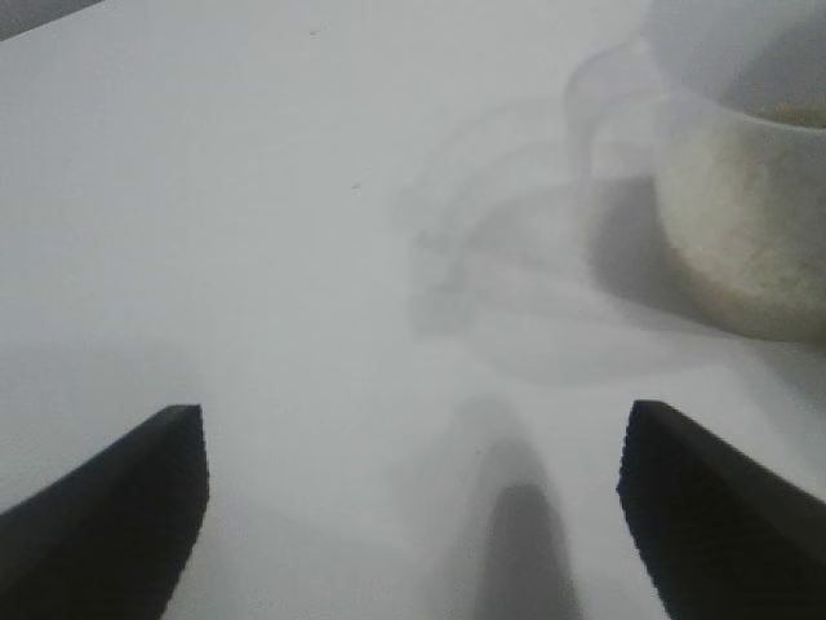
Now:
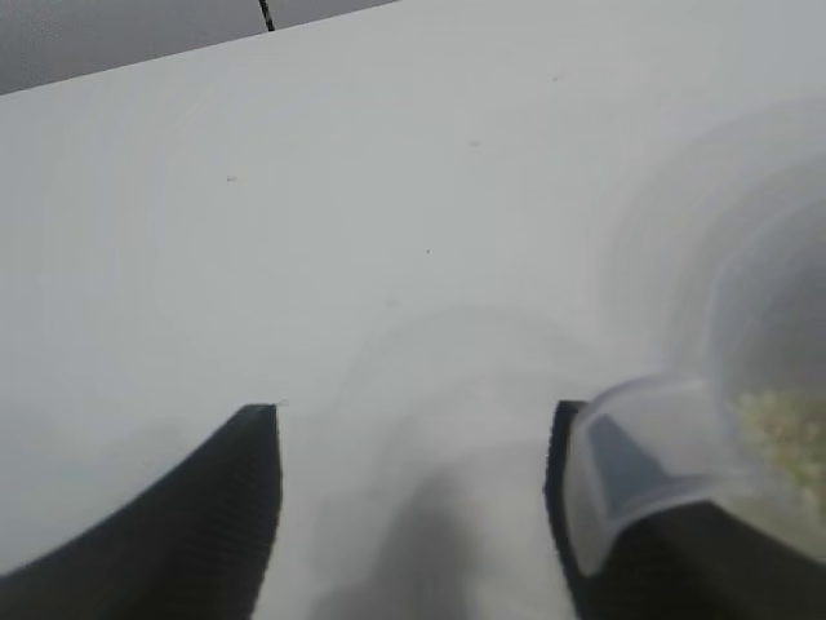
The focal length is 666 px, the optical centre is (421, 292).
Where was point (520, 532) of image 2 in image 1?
on the gripper
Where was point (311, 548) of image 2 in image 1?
on the gripper
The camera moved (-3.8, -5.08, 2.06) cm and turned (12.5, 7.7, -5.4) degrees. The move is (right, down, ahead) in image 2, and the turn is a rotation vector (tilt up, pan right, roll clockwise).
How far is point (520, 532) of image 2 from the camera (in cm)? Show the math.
Match in image 1: it moves with the camera, so can't triangulate
Estimated depth ≈ 7.8 cm
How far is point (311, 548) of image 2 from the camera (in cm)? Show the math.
Match in image 1: it moves with the camera, so can't triangulate
Estimated depth ≈ 7.5 cm
